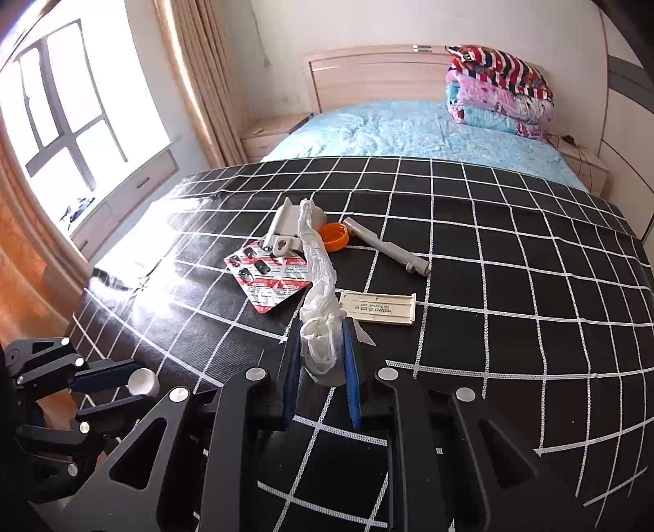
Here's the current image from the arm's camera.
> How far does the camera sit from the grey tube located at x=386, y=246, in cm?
Maybe 21.0 centimeters.
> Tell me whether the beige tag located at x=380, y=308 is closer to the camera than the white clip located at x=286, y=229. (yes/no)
yes
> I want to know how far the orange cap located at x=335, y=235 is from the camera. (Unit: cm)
23.8 centimeters, roughly.
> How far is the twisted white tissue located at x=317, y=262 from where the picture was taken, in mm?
That's 142 millimeters.
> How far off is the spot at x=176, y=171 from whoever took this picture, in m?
The spot at x=176, y=171 sits about 1.354 meters away.
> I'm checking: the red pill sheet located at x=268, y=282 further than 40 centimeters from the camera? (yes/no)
no
